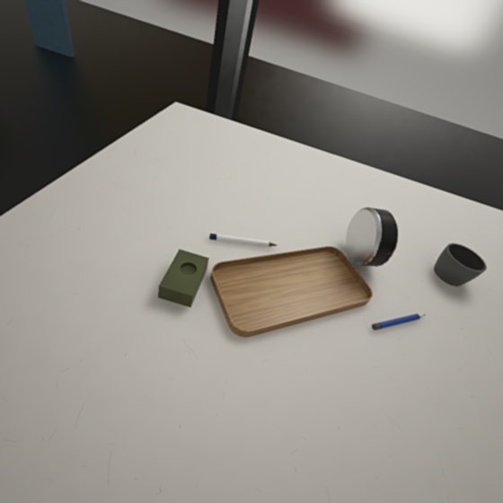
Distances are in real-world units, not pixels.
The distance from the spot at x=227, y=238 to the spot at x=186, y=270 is 4 inches.
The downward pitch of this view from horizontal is 43°.
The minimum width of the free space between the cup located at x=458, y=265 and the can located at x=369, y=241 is 4 inches.
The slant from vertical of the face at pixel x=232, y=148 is 90°.
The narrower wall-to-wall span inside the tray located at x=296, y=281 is 4 inches.
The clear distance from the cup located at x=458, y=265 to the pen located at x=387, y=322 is 4 inches.
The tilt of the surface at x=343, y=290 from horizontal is 0°.
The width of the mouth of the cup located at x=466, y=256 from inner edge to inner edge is 2 inches.
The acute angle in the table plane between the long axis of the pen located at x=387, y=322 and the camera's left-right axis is 20°.
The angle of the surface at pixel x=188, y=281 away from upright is 90°.
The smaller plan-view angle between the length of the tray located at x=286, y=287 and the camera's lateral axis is 23°.
